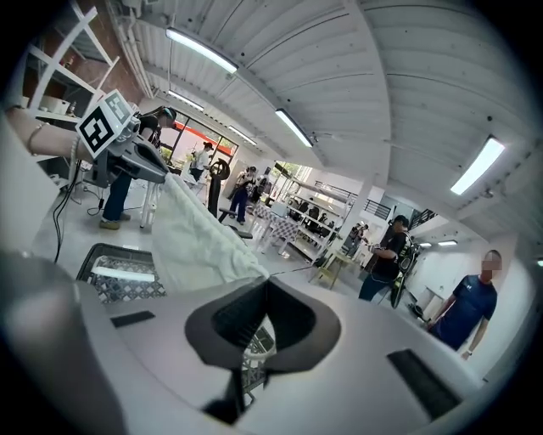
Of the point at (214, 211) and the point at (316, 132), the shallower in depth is the point at (214, 211).
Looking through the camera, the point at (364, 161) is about 8.2 ft away.
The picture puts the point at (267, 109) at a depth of 8.2 ft.
